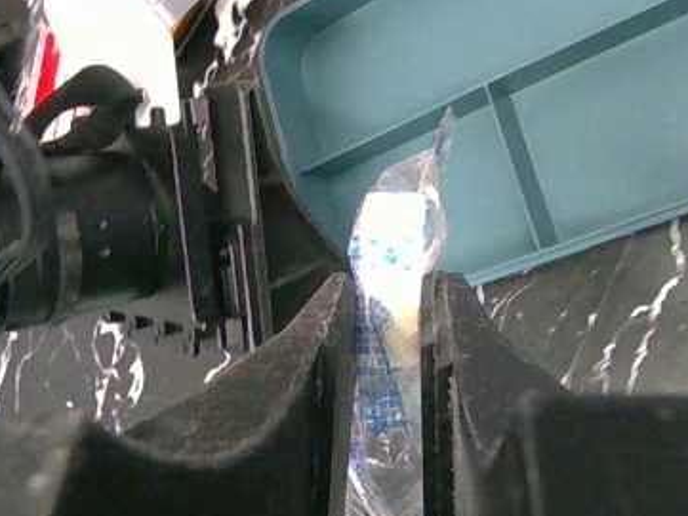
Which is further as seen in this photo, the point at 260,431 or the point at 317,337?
the point at 317,337

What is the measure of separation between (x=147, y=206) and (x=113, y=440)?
0.236 m

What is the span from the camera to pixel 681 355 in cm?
28.6

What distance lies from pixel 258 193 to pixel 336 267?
0.060m

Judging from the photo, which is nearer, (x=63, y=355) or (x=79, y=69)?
(x=79, y=69)

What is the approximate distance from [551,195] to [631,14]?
8.1 centimetres

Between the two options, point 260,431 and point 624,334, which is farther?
point 624,334

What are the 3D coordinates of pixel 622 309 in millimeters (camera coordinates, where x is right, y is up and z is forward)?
(114, -21, 298)

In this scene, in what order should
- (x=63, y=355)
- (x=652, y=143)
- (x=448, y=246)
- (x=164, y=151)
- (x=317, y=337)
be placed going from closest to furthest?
1. (x=317, y=337)
2. (x=164, y=151)
3. (x=652, y=143)
4. (x=448, y=246)
5. (x=63, y=355)

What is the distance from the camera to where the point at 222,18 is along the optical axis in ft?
1.383

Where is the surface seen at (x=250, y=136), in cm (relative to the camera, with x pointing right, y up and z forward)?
(-3.3, 4.4, 27.3)

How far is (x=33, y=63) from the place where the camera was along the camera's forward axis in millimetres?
480

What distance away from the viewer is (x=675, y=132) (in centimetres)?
28.3

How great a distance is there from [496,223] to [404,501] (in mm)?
201

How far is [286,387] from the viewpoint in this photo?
0.089m

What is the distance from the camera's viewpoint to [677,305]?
0.937 feet

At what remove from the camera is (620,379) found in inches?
11.81

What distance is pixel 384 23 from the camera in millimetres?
360

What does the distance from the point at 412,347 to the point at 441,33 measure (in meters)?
0.236

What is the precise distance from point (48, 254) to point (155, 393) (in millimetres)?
231

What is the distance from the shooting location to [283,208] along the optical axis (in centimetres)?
30.0

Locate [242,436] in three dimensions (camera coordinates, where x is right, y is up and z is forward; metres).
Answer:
(-0.009, -0.016, 0.072)

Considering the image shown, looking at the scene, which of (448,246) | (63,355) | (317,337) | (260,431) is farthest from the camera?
(63,355)
